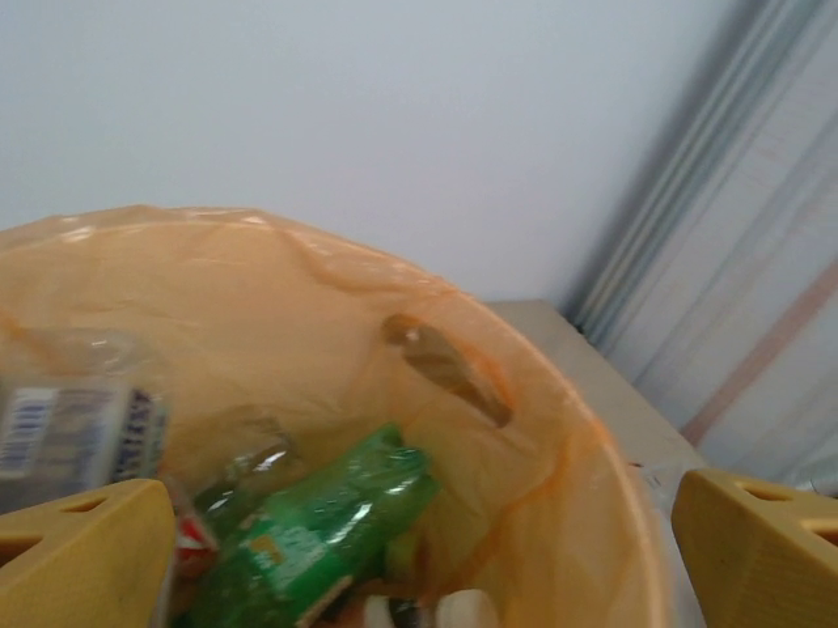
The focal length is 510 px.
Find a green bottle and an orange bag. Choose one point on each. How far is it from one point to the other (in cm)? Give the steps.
Green bottle: pixel (318, 535), depth ≈ 25.0 cm
Orange bag: pixel (283, 317), depth ≈ 29.2 cm
Difference in the image plane ≈ 11.1 cm
Depth difference = 29.2 - 25.0 = 4.2 cm
Straight-line distance = sqrt(difference in the image plane^2 + depth difference^2) = sqrt(11.1^2 + 4.2^2) = 11.9 cm
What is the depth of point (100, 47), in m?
0.441
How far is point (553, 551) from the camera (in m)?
0.207
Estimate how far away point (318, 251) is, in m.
0.269
